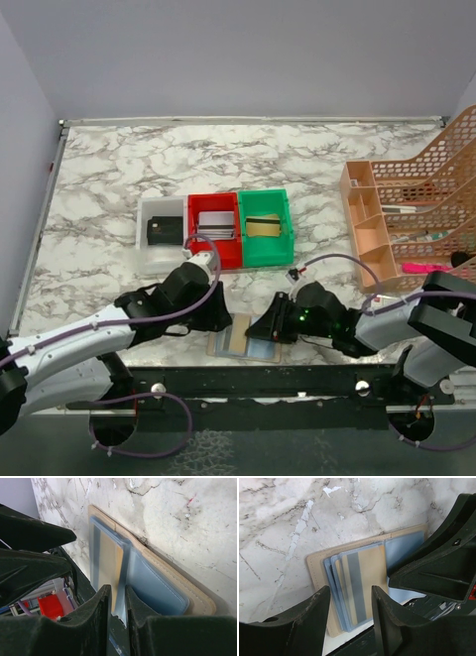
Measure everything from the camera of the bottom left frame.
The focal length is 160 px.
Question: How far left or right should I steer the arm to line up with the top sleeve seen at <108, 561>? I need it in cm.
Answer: left 1.0 centimeters

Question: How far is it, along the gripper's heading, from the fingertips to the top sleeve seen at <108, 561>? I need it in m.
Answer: 0.026 meters

